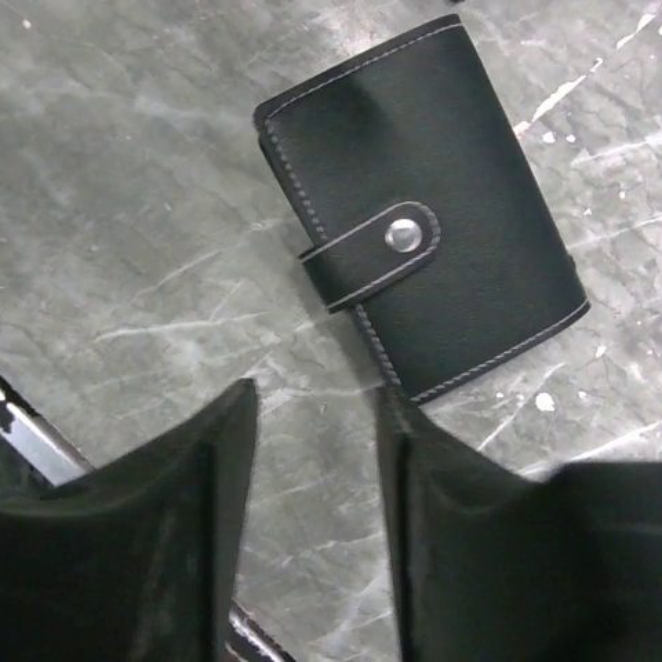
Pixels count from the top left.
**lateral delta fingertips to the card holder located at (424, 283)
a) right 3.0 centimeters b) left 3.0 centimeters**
a)

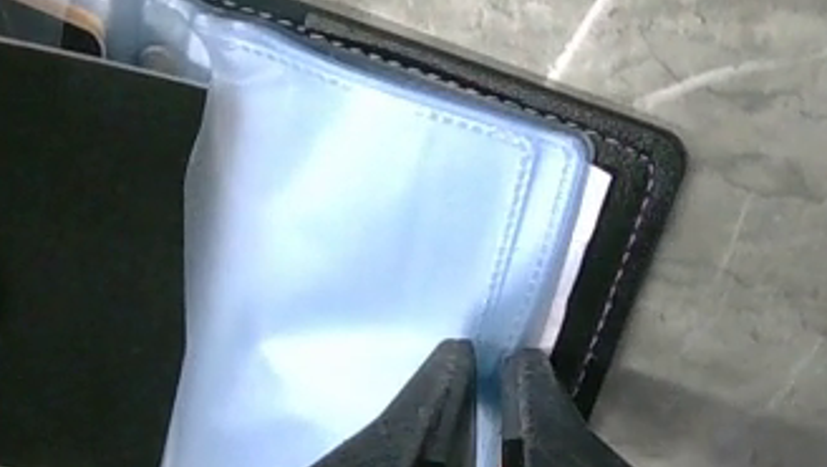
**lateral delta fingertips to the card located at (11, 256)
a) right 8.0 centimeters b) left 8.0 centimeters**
b)

